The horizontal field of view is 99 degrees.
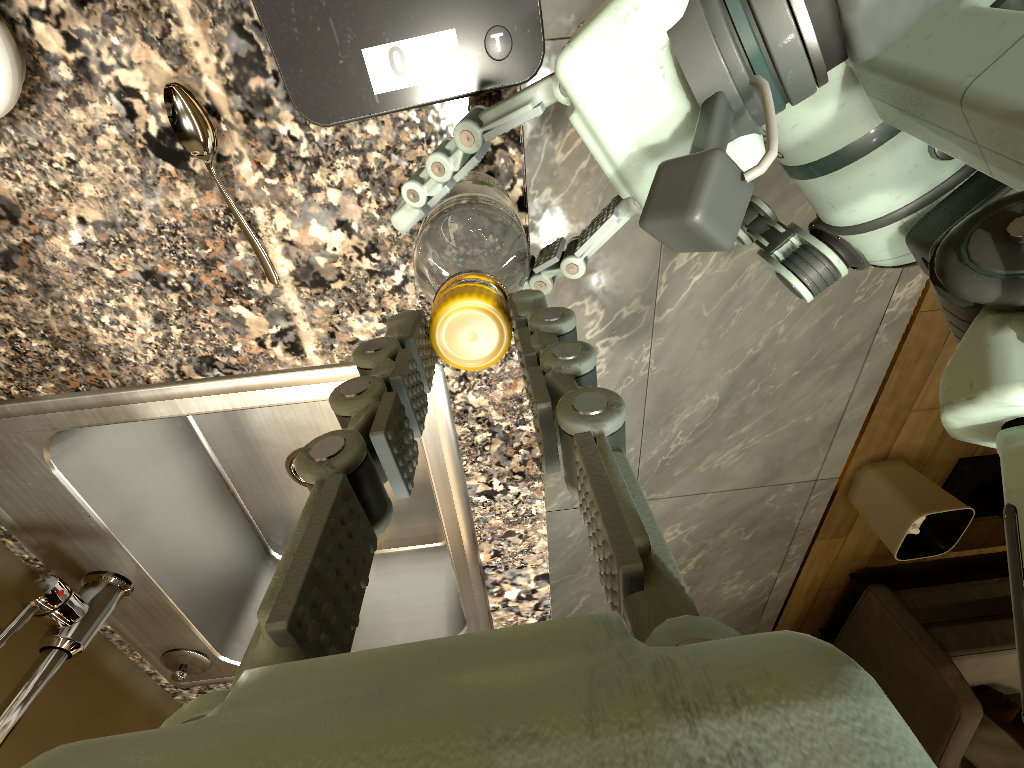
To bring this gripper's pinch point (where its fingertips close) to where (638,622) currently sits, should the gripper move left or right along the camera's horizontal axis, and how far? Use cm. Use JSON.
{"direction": "right", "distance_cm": 3.2}

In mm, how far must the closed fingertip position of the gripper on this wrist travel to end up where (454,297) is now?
21

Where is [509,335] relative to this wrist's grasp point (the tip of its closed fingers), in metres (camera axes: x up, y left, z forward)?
(0.007, -0.013, 0.011)

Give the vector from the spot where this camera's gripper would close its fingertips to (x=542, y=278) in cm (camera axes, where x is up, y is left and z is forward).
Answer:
(5.2, -3.2, 11.3)

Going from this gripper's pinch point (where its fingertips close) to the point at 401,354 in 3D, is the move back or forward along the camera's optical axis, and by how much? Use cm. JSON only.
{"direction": "back", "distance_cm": 1.8}

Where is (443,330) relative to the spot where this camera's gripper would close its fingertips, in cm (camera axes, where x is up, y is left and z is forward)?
(0.8, 1.1, 0.8)

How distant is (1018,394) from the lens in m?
0.24

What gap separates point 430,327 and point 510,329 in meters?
0.03

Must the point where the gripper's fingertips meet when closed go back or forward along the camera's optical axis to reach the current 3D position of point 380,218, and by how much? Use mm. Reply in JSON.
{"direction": "forward", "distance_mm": 195}

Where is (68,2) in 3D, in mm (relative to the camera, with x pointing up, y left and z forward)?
(231, 269, 265)

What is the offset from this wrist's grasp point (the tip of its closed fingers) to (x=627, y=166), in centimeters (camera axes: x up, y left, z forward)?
(8.3, -6.4, 3.9)

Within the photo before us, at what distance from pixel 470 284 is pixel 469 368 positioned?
0.102 ft

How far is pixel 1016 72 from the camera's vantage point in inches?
12.95

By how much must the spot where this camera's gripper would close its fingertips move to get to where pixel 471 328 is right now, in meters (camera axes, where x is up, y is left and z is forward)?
(0.009, 0.001, 0.008)

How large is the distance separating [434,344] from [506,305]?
30 millimetres

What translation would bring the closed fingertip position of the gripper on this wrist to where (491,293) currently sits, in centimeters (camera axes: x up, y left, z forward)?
(2.2, -0.7, 0.9)

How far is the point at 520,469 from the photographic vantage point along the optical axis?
0.50m

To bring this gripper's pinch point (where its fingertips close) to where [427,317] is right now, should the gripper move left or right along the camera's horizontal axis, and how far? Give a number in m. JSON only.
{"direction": "left", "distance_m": 0.062}

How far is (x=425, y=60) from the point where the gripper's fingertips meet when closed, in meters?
0.24

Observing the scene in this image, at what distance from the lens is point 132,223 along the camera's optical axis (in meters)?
0.33
